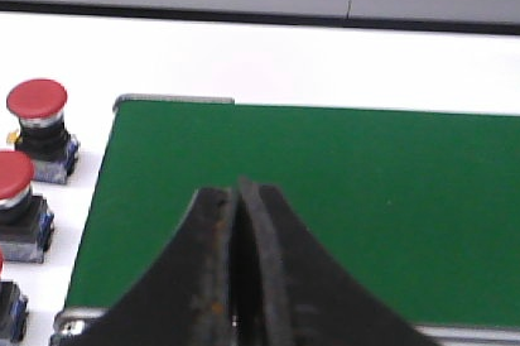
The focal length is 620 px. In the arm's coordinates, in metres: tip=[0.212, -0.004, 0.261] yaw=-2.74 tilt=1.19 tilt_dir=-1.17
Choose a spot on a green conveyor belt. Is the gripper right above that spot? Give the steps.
Green conveyor belt: at (371, 214)
Spot straight below the gripper: below the picture
Offset right in the picture ≈ 0.085 m
Offset up in the picture ≈ 0.147 m
Picture right, in the arm's axes = (cos(yaw), sin(yaw)) = (cos(-2.74), sin(-2.74)) = (-0.920, -0.391)
Picture up, in the arm's axes = (-sin(yaw), cos(yaw)) = (0.391, -0.920)
Move = offset right * picture right + offset up * picture up = 0.085 * (-0.920, -0.391) + 0.147 * (0.391, -0.920) = (-0.021, -0.168) m
New position = tip + move = (0.212, -0.004) + (-0.021, -0.168) = (0.191, -0.172) m
Length of the move = sqrt((-0.021)^2 + (-0.168)^2) = 0.169 m
Lined up (within 0.02 m)? 0.169 >= 0.02, so no
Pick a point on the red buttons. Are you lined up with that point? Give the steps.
Red buttons: at (0, 176)
Spot straight below the gripper: below the picture
Offset right in the picture ≈ -0.125 m
Offset up in the picture ≈ 0.165 m
Picture right, in the arm's axes = (cos(yaw), sin(yaw)) = (cos(-2.74), sin(-2.74)) = (-0.920, -0.391)
Picture up, in the arm's axes = (-sin(yaw), cos(yaw)) = (0.391, -0.920)
Move = offset right * picture right + offset up * picture up = -0.125 * (-0.920, -0.391) + 0.165 * (0.391, -0.920) = (0.180, -0.103) m
New position = tip + move = (0.212, -0.004) + (0.180, -0.103) = (0.392, -0.107) m
Length of the move = sqrt(0.180^2 + (-0.103)^2) = 0.207 m
Lined up (within 0.02 m)? 0.207 >= 0.02, so no
